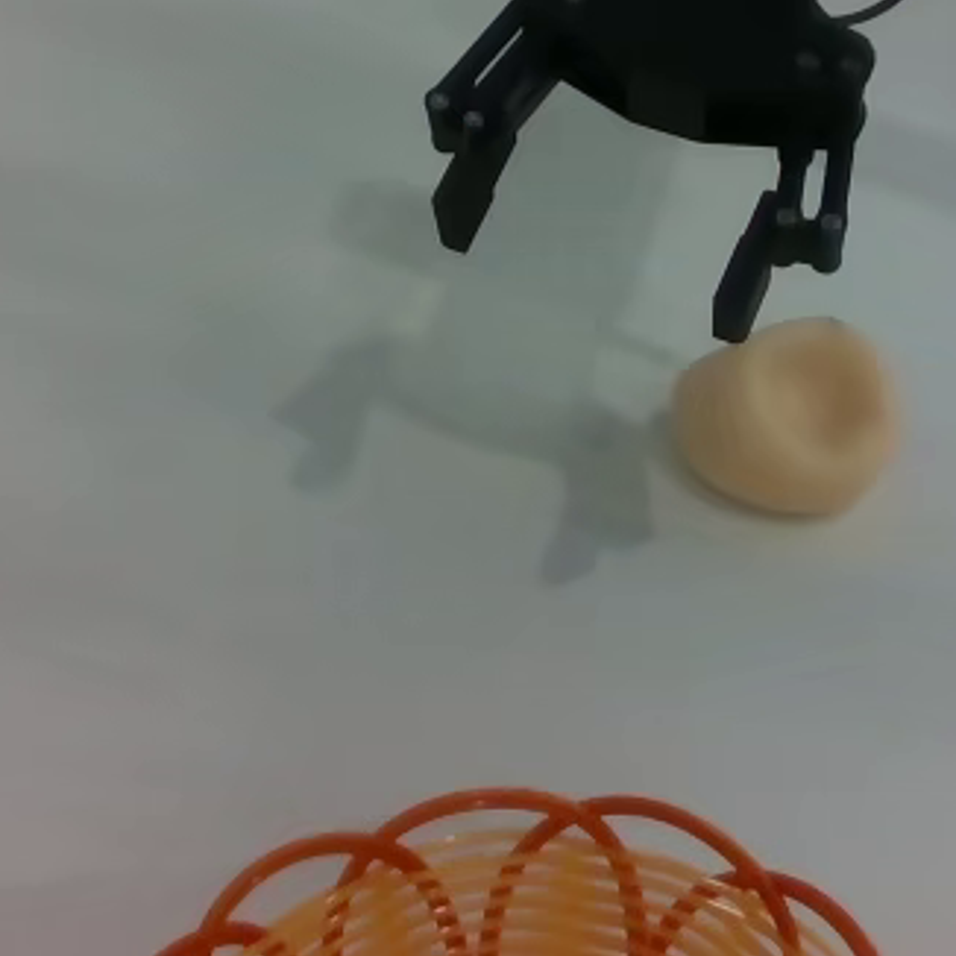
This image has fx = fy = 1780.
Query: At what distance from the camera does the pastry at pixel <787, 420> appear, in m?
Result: 0.486 metres
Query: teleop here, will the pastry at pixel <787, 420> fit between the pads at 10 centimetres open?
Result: yes
